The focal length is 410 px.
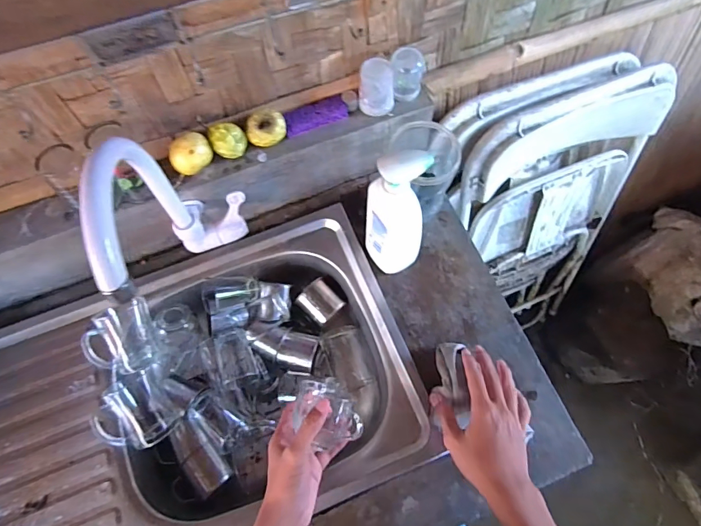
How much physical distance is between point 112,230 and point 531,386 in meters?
0.554

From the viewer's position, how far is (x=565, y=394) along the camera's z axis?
1452 mm

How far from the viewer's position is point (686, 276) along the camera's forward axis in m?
1.319

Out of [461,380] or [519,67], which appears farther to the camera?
[519,67]

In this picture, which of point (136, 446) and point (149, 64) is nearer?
point (149, 64)

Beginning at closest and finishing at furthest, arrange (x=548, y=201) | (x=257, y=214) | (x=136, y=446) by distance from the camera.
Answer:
(x=136, y=446)
(x=257, y=214)
(x=548, y=201)

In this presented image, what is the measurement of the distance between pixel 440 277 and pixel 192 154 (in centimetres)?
40.6

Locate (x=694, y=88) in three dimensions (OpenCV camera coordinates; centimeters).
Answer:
(81.1, -41.3, 97.1)

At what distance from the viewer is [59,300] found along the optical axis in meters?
0.650

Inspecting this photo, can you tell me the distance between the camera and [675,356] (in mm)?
1428

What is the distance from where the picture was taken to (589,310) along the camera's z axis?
50.37 inches

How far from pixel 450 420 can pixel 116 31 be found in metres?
0.509

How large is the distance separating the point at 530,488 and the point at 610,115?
2.149ft

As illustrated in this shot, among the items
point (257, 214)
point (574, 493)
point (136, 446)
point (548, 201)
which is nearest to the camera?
point (136, 446)

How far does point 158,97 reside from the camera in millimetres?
538

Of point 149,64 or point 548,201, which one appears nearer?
point 149,64

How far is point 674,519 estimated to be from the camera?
4.201ft

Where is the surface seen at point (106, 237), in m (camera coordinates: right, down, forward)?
(-0.188, -0.020, 0.312)

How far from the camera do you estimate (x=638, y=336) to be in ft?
4.108

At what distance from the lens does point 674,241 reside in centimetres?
131.7

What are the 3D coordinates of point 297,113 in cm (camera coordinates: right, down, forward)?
(-7.9, -22.1, 60.0)

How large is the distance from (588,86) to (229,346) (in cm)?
74.2

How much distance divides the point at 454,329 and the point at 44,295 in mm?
639
